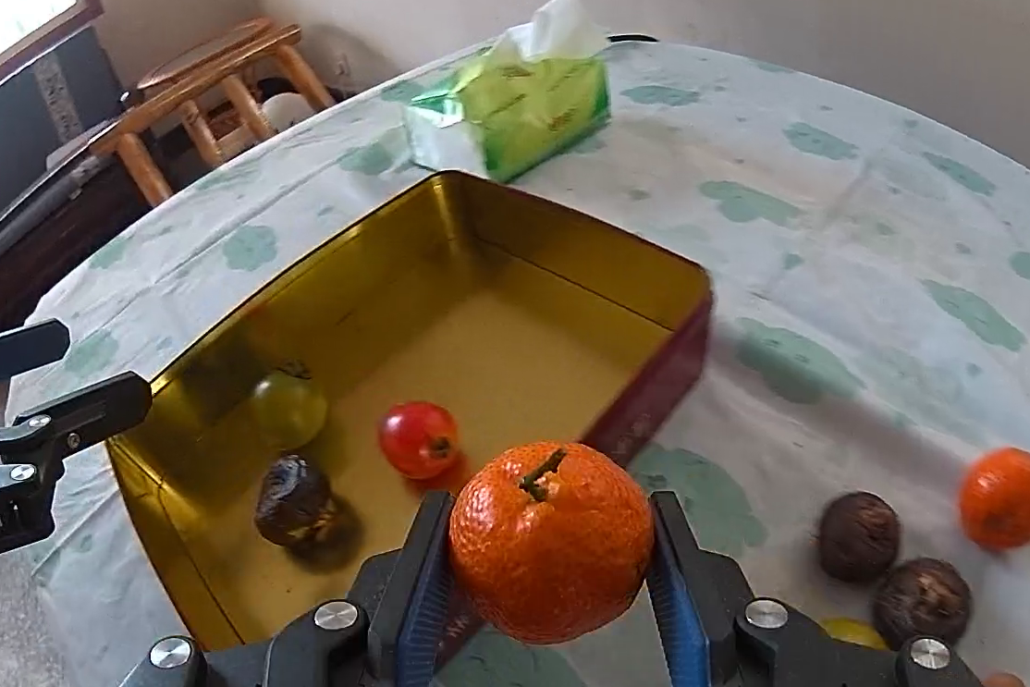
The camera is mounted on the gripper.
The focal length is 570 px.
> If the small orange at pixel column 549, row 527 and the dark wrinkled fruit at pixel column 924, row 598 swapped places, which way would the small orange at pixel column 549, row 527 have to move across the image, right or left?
Right
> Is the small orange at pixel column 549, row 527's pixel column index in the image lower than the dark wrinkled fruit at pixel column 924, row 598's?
Yes
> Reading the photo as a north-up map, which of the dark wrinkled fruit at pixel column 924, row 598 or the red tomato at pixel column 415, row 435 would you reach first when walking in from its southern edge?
The dark wrinkled fruit
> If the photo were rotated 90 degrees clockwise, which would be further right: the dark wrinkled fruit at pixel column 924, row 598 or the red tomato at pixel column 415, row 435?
The red tomato
